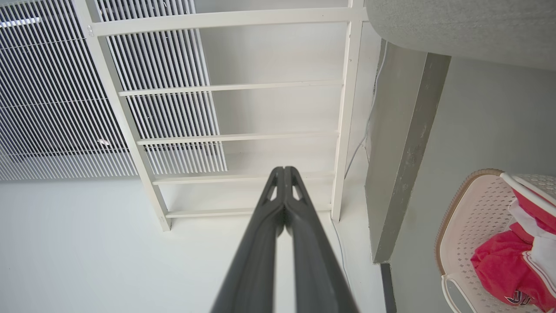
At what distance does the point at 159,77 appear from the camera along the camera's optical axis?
2.496 feet

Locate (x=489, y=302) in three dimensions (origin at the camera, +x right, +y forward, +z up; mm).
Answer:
(414, 394, -289)

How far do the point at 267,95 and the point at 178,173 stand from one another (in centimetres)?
54.7

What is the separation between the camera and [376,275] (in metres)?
0.979

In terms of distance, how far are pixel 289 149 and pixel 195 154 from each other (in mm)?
470

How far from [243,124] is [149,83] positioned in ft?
1.436

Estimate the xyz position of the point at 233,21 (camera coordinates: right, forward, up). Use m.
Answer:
(-0.146, 0.666, 0.425)

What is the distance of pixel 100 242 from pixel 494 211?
4.886 feet

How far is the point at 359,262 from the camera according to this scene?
3.262 feet

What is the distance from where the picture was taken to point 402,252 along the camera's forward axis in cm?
86.9

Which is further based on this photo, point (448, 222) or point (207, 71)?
point (207, 71)

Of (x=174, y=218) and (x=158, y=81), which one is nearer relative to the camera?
(x=158, y=81)

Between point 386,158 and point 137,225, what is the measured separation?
1.204 m

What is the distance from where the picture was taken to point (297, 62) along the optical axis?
37.18 inches

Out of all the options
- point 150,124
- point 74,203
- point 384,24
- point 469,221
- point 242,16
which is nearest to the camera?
point 384,24

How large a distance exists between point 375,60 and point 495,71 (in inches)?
20.05

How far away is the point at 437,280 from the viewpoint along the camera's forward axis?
26.17 inches

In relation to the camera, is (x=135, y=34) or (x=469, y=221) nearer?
(x=469, y=221)

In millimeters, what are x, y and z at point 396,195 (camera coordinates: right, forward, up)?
(446, 804, -152)

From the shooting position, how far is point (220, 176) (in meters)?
0.932

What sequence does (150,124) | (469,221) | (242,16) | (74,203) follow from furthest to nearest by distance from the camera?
1. (74,203)
2. (150,124)
3. (242,16)
4. (469,221)

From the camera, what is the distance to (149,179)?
2.967 ft

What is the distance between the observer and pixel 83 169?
3.607 feet
